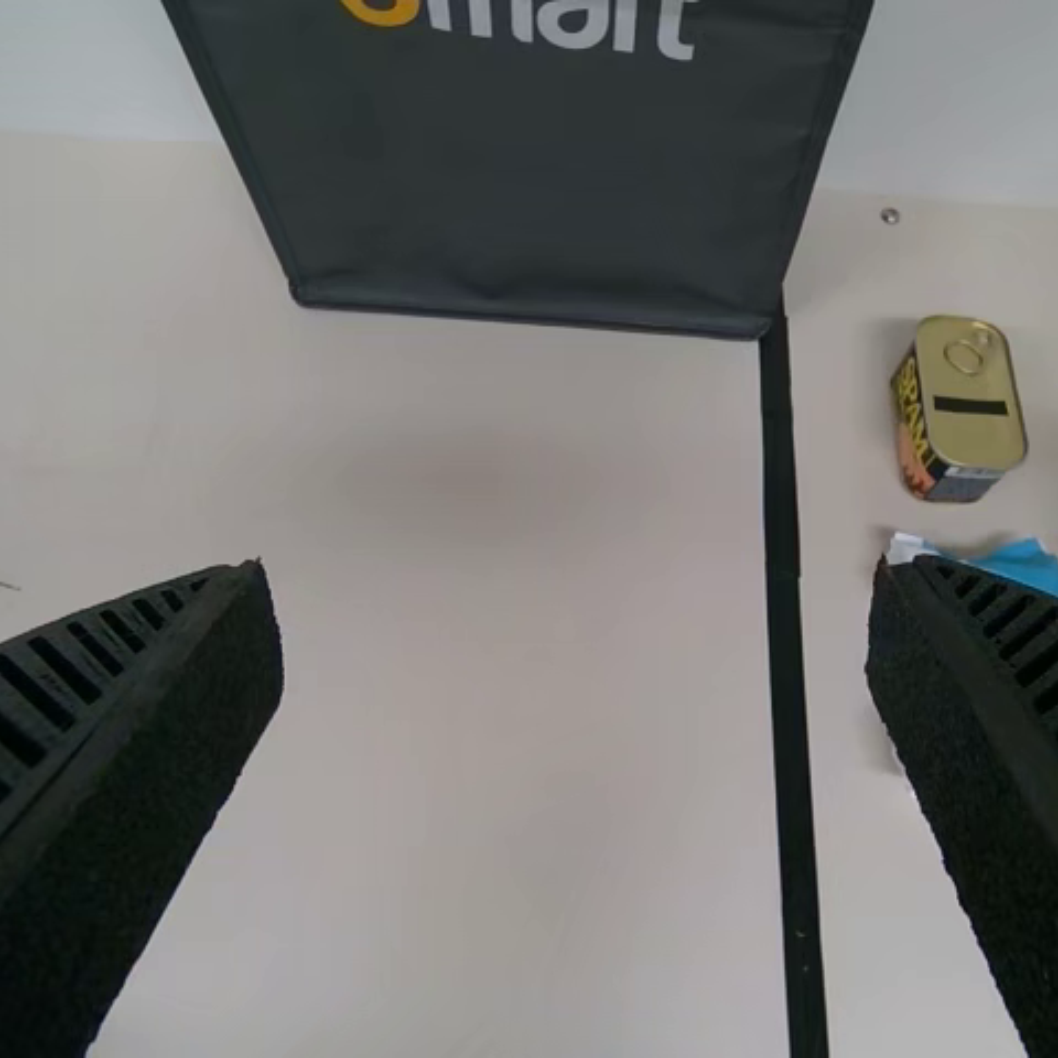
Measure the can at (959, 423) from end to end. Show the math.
Actual size ≈ 10.9 cm
Endpoints: (948, 317), (968, 501)
Size in the image = √((968 − 948)² + (501 − 317)²) = 185 px
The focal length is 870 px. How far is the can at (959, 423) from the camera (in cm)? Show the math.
Distance = focal length × actual size ÷ size in the image = 870 × 10.9 ÷ 185 = 51.3 cm
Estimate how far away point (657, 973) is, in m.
0.388
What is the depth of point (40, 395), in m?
0.489
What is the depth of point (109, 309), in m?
0.516
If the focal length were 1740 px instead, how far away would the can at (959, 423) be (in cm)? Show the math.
Distance = focal length × actual size ÷ size in the image = 1740 × 10.9 ÷ 185 = 102.5 cm
